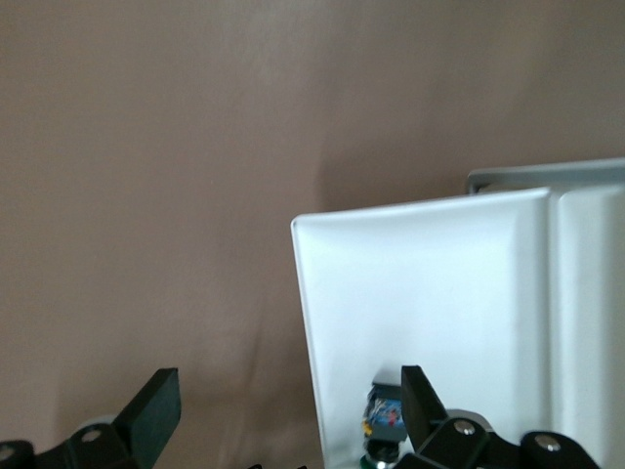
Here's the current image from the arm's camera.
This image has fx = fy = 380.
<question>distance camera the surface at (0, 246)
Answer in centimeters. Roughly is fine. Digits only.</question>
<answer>41</answer>
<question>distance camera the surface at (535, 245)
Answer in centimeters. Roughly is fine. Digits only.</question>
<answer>34</answer>
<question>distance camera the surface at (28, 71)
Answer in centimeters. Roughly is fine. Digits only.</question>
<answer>38</answer>
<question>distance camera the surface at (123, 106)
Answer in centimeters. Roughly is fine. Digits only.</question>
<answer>38</answer>
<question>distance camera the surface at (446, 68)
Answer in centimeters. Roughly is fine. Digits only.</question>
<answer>39</answer>
